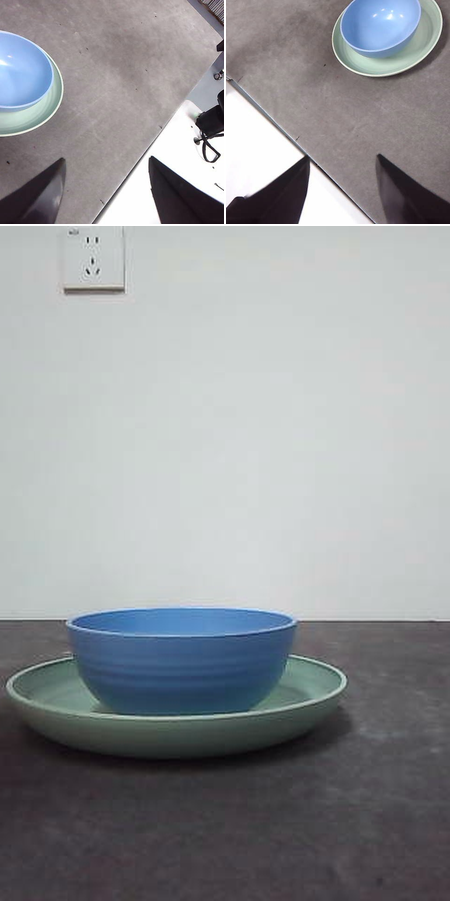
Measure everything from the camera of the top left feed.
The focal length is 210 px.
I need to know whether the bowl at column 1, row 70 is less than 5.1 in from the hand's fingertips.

No

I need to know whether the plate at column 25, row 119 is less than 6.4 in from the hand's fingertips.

No

